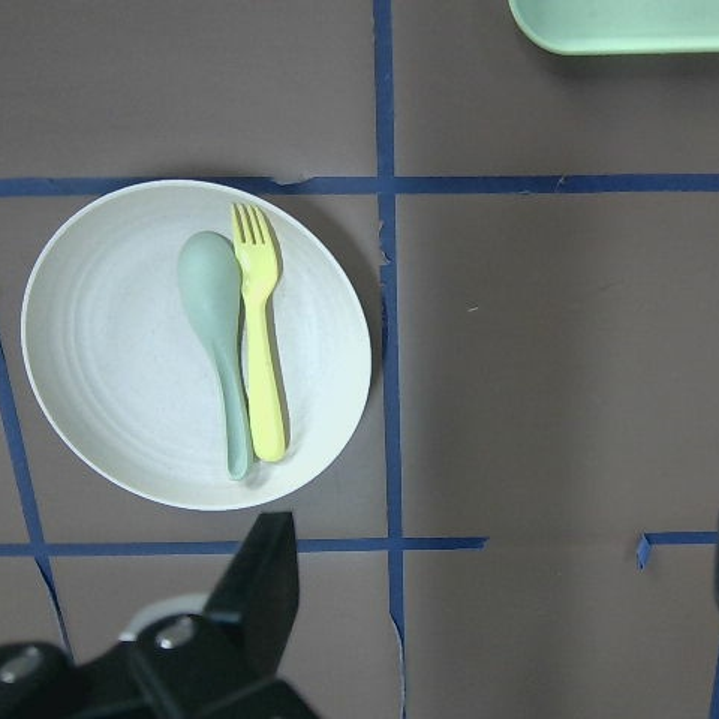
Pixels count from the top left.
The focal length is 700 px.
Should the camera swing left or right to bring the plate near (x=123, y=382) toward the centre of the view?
left
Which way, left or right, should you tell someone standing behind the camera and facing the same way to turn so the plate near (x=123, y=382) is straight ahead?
left
